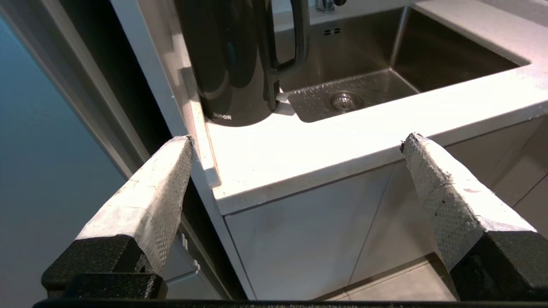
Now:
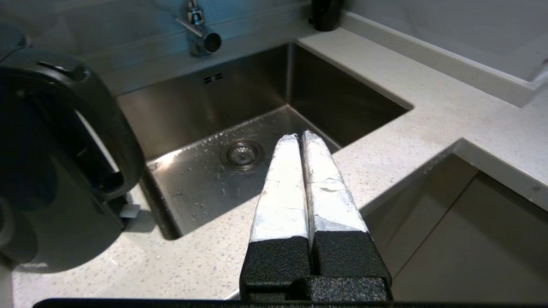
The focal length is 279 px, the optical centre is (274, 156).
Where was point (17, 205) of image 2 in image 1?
[238, 63]
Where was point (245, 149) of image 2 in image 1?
[347, 99]
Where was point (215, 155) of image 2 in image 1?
[321, 100]
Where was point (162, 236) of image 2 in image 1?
[300, 119]
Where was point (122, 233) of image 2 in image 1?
[272, 113]
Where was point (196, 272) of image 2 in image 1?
[324, 142]
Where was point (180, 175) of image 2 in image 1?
hidden
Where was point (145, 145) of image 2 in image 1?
hidden
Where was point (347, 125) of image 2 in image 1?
hidden
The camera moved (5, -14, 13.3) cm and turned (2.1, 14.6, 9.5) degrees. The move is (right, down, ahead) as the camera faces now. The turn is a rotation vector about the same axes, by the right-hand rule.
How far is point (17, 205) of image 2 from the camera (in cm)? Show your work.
In image 1: (238, 63)
Lens distortion: small
With the camera's turn undone = (238, 63) rotated by (-2.1, -14.6, -9.5) degrees = (147, 81)
Shift in x = 147 - 17 = 130 px
Pixels from centre = 147 - 274 = -127 px
Depth = (focal length * move right - pixels from centre * move ahead) / shift = (279 * 5 - (-127) * 13.3) / 130 = (1395 - (-1689.1)) / 130 = 3084.1 / 130 = 23.7 cm
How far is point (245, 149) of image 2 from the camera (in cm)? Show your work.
In image 1: (347, 99)
Lens distortion: small
With the camera's turn undone = (347, 99) rotated by (-2.1, -14.6, -9.5) degrees = (265, 106)
Shift in y = 106 - 149 = -43 px
Pixels from centre = 106 - 156 = -50 px
Depth = (focal length * move down - pixels from centre * move ahead) / shift = (279 * (-14) - (-50) * 13.3) / (-43) = (-3906 - (-665)) / (-43) = -3241 / (-43) = 75.4 cm
